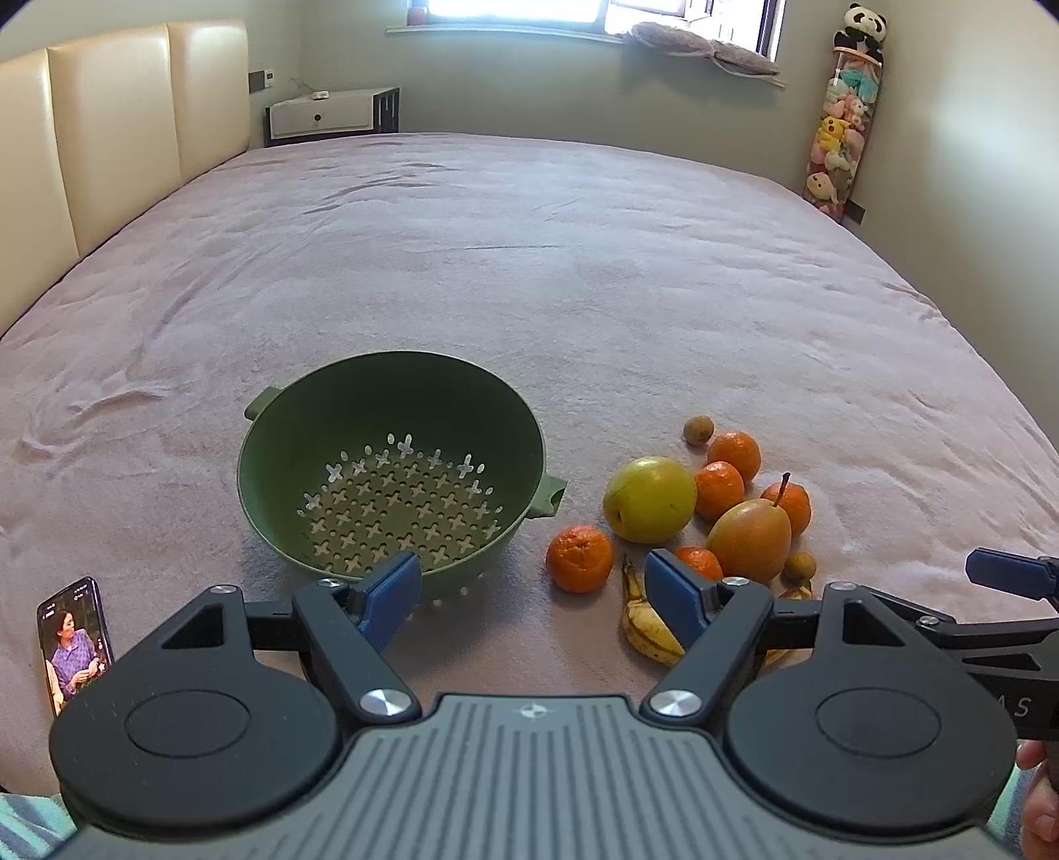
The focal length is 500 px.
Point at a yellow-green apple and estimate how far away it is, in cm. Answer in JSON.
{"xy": [650, 490], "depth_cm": 32.7}
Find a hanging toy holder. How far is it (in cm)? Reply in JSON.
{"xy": [841, 126], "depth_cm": 163.5}
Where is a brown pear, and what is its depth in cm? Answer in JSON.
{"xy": [752, 540], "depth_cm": 30.7}
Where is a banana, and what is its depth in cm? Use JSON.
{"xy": [646, 629], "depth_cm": 27.7}
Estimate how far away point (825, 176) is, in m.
1.850
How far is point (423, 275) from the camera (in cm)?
61.4
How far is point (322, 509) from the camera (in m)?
0.342
